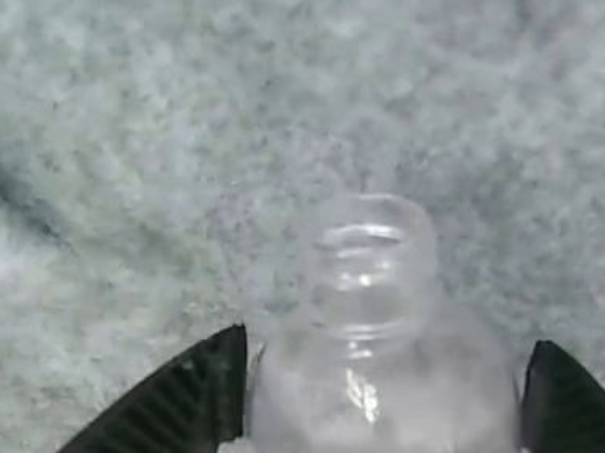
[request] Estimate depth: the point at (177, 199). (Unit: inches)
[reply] 5.1
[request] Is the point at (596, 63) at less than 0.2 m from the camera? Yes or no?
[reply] Yes.
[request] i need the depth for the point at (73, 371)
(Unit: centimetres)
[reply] 14.6
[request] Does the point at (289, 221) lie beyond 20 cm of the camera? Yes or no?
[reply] No.
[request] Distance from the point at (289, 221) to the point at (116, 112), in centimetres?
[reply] 3.5
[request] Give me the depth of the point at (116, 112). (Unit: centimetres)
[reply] 12.4
